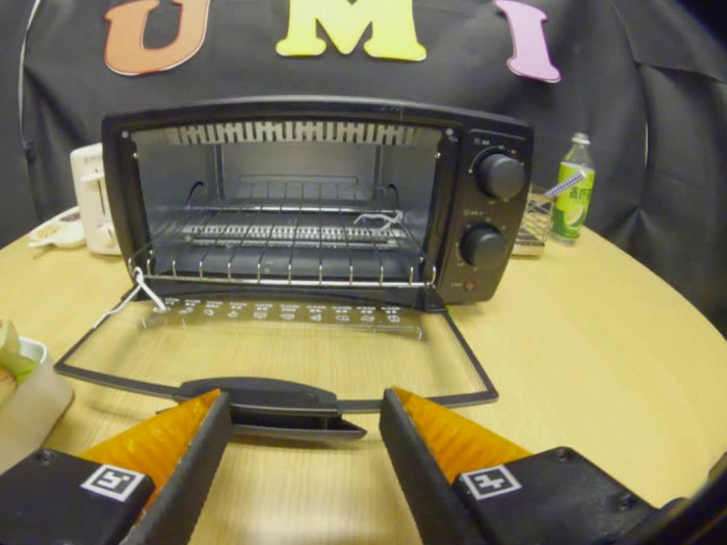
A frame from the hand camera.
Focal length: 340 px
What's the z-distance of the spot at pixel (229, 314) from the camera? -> It's roughly 28.1 cm from the lens.
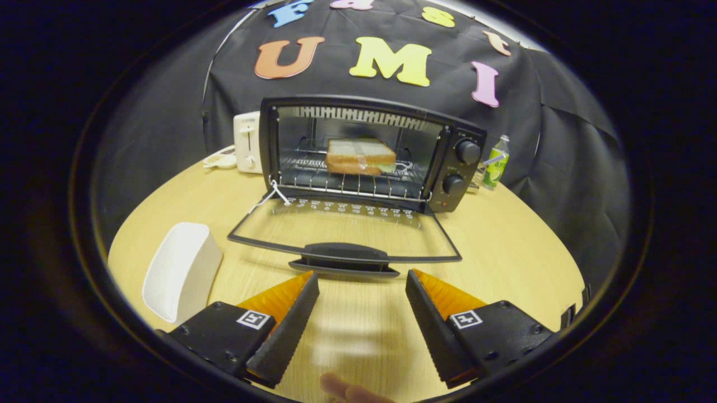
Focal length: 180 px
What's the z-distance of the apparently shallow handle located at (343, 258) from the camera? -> It's roughly 15.6 cm from the lens.
